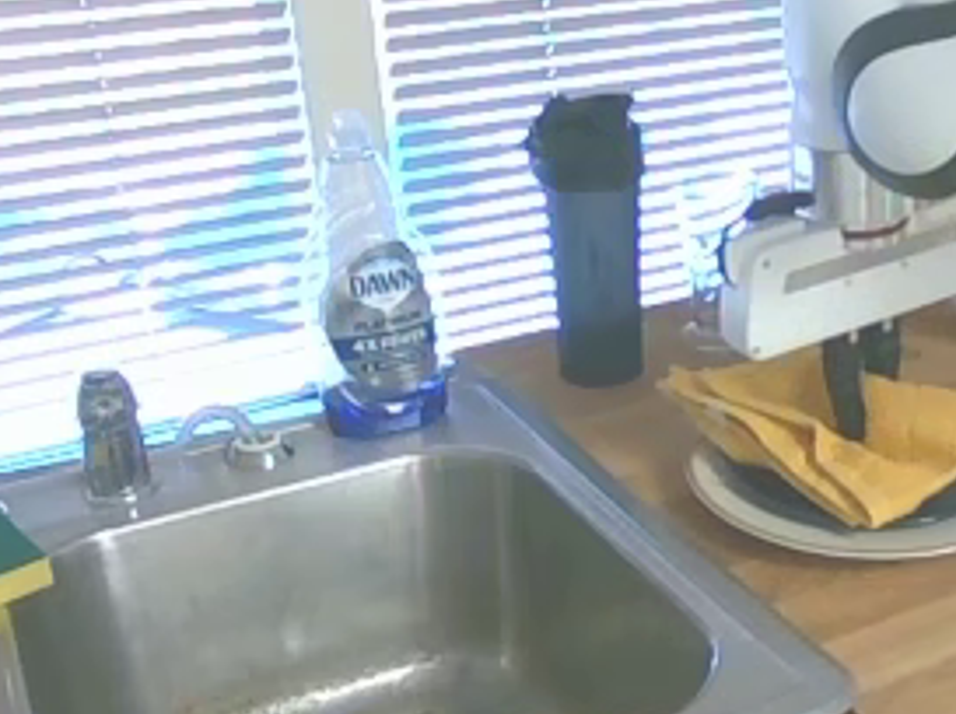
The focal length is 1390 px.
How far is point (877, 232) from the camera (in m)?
0.869
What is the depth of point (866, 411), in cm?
94.9
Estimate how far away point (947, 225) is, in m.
0.915
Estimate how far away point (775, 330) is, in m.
0.874
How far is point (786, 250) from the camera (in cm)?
85.4
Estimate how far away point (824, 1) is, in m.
0.796
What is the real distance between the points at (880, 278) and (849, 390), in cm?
8.3
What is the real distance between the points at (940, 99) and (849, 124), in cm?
5.4
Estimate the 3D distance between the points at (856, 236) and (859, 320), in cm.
6.3
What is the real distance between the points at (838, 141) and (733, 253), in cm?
9.2
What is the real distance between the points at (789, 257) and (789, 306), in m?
0.033
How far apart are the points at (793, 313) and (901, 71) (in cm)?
21.1
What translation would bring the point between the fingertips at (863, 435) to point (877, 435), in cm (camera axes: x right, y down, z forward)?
0.8, 0.0, -0.9
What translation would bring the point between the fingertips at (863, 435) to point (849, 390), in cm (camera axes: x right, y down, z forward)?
-1.4, -3.1, -3.1
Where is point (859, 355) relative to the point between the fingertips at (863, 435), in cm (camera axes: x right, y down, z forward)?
-0.9, -5.4, -4.5
